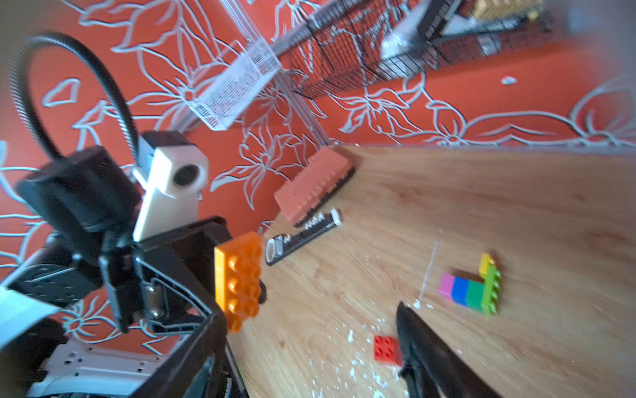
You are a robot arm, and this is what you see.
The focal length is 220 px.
forward reach from fingertips to the orange lego brick seen at x=237, y=254 (m): 0.042
fingertip-to-orange lego brick seen at x=237, y=254 lateral offset (m; count right as positive): -0.046
